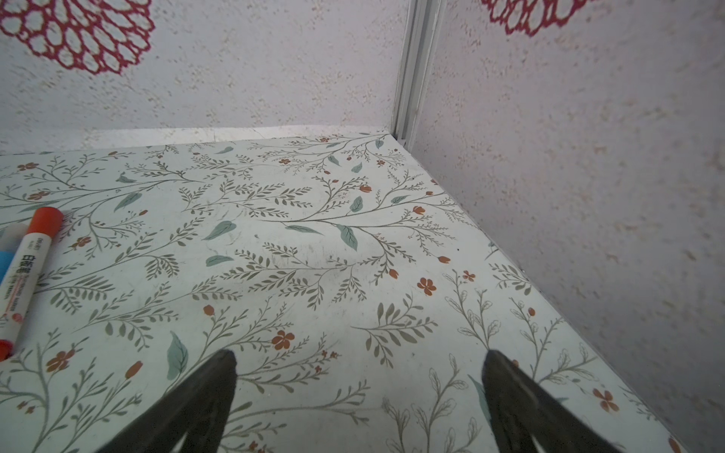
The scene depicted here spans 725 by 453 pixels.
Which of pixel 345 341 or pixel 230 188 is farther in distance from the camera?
pixel 230 188

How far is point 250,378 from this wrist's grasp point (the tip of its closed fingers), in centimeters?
11.0

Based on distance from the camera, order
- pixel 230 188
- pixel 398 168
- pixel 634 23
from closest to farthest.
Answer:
pixel 634 23 < pixel 230 188 < pixel 398 168

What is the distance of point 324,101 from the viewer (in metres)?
0.454

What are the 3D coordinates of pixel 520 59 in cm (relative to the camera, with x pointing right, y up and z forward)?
(18.2, 17.0, 28.5)

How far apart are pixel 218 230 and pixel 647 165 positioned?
38.1cm

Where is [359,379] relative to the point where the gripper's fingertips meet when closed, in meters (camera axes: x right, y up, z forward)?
(0.001, -0.050, 0.076)

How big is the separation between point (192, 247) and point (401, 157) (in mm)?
305

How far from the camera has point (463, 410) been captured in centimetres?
16.2

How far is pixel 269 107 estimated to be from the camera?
0.432 metres

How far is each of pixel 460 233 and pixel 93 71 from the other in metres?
0.516

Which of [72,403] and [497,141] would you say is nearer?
[72,403]

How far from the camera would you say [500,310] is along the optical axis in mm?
217

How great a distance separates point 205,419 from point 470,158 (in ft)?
1.287

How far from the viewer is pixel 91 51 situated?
32.7 cm

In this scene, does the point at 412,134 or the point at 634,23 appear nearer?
the point at 634,23

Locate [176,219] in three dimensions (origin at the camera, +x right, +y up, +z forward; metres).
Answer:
(-0.192, 0.001, 0.263)

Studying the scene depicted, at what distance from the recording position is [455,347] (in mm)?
191

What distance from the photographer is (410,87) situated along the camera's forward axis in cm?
45.2

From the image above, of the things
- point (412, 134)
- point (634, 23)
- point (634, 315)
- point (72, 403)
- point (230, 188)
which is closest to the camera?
point (72, 403)

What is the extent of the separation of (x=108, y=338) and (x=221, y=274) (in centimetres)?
7.7

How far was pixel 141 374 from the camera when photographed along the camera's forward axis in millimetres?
161

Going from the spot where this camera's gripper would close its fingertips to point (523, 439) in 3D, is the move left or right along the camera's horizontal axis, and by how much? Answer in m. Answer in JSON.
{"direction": "right", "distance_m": 0.051}

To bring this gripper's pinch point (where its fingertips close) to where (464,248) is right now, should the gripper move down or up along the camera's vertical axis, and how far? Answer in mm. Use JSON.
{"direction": "up", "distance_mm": 23}

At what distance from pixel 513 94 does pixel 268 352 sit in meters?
0.356

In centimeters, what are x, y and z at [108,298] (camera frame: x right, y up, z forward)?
(-19.4, -5.7, 19.5)

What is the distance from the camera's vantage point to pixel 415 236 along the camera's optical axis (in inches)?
10.82
